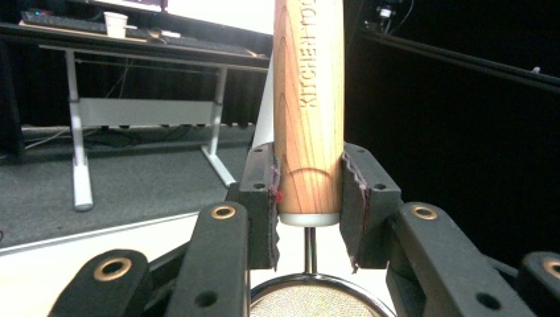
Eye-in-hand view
### How far are the desk at x=134, y=45 and the spot at pixel x=378, y=112 from each other in cm? Leave out the unit.
99.3

### Estimate depth: the desk at x=134, y=45. Give it in cm. Leave out the unit.
89.9

### Taking depth into account, what's the distance between the spot at pixel x=466, y=190 and the spot at pixel x=517, y=171 in cm? Leave out the unit.
16.4

### Say the depth of the spot at pixel x=517, y=171. Give it in cm. Leave out the unit.
91.1

### Under 50 cm from the camera, the spot at pixel x=466, y=190? Reply YES or NO.
NO

### Between the spot at pixel x=242, y=145 and the spot at pixel x=167, y=165, which is nearer the lens?
spot at pixel x=167, y=165

### From this vantage point, how far off is the spot at pixel x=379, y=66 in cm? Leave out the unit.
125.0

### The spot at pixel x=337, y=75 — depth in cm? Leave out the unit.
9.8

